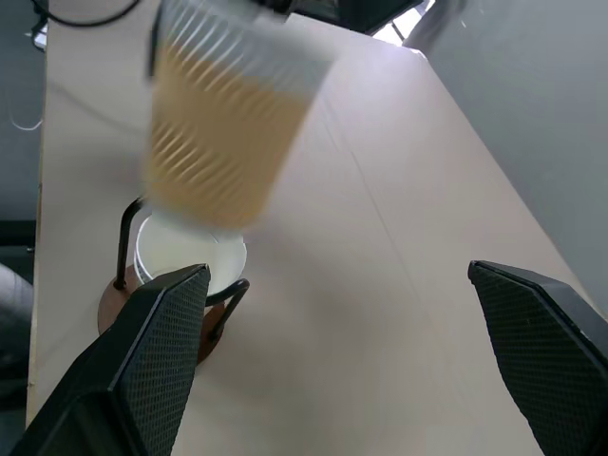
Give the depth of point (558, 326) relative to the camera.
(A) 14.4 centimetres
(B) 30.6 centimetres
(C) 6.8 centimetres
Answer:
(C)
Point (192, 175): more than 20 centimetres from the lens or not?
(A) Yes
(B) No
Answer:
(B)
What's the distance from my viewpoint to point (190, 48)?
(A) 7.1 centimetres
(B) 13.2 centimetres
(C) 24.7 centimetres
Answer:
(B)
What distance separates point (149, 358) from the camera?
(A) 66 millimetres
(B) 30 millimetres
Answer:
(A)
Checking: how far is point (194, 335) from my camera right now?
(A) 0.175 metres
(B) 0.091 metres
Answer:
(B)
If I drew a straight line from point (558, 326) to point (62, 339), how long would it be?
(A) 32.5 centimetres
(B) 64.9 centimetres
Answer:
(A)
